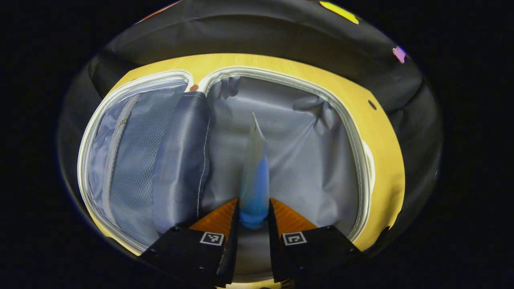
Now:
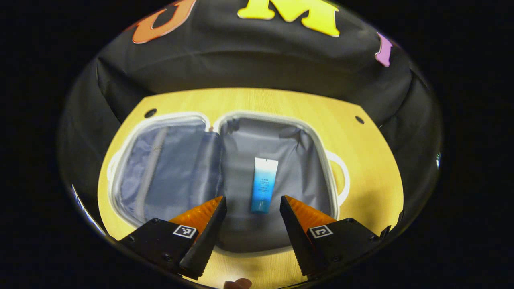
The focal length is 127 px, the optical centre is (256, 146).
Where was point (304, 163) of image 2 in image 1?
[326, 145]
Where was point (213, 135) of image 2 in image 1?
[196, 96]
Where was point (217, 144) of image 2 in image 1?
[200, 111]
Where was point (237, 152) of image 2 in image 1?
[232, 126]
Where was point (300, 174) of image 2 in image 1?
[321, 159]
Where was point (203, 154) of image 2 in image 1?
[174, 126]
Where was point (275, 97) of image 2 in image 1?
[283, 66]
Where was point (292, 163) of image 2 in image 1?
[308, 144]
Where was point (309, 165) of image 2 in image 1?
[334, 148]
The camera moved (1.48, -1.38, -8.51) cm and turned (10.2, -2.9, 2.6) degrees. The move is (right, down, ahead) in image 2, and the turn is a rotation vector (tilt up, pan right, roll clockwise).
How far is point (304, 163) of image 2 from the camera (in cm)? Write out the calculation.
In image 1: (326, 145)
Lens distortion: too large to triangulate
Depth ≈ 24.4 cm
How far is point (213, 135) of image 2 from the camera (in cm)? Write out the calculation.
In image 1: (196, 96)
Lens distortion: too large to triangulate
Depth ≈ 20.3 cm
